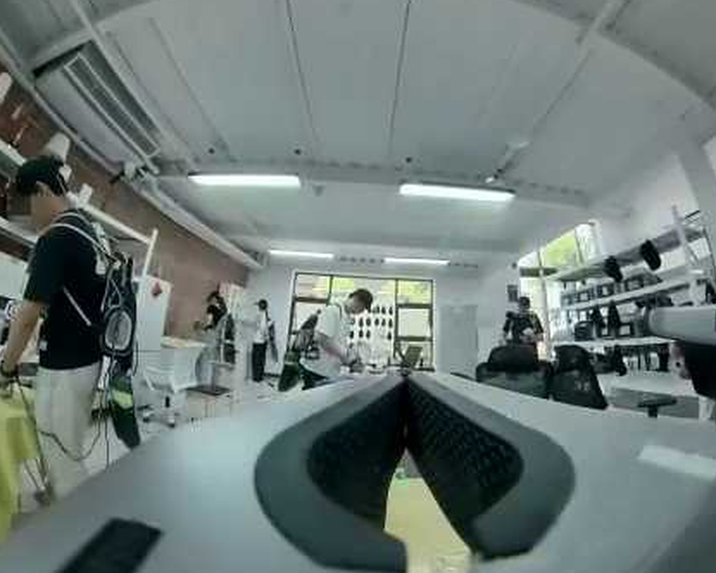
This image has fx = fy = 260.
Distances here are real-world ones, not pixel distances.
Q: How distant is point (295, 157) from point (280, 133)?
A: ~40.6 centimetres
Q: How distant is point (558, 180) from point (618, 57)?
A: ~190.8 centimetres
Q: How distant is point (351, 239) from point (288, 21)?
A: ~382.3 centimetres
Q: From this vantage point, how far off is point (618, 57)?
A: ~72.0 centimetres
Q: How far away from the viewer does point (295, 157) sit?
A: ~273.1 centimetres
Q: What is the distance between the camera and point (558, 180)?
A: ~242.5 centimetres
